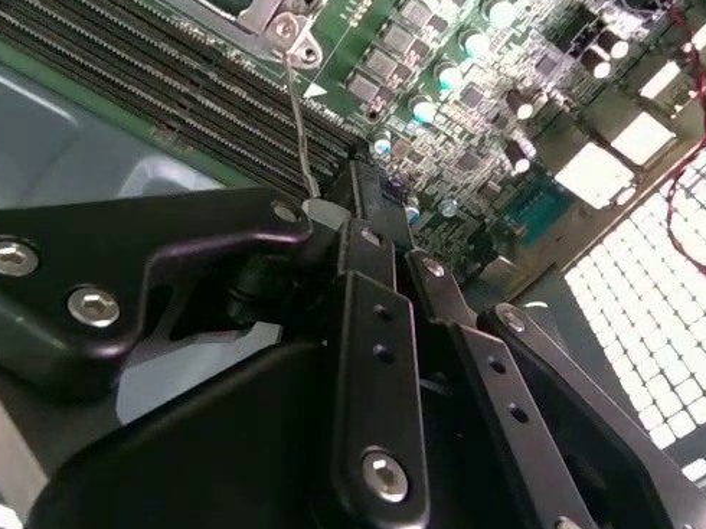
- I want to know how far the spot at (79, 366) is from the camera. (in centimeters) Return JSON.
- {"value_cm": 6.6}
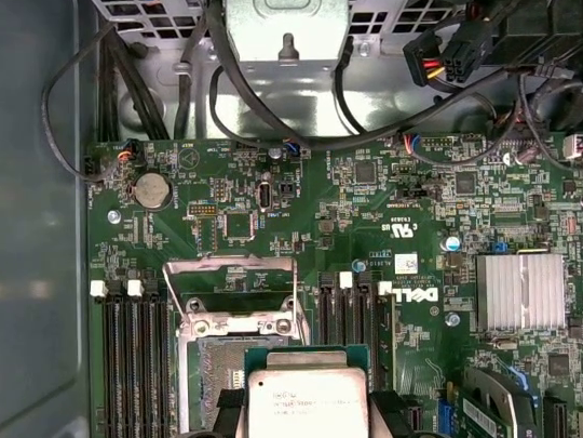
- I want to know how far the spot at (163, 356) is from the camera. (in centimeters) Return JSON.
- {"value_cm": 24.0}
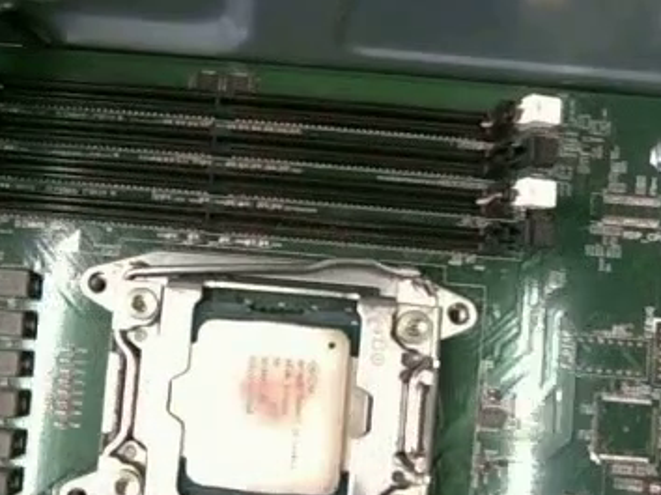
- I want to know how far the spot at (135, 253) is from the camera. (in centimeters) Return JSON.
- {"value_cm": 19.0}
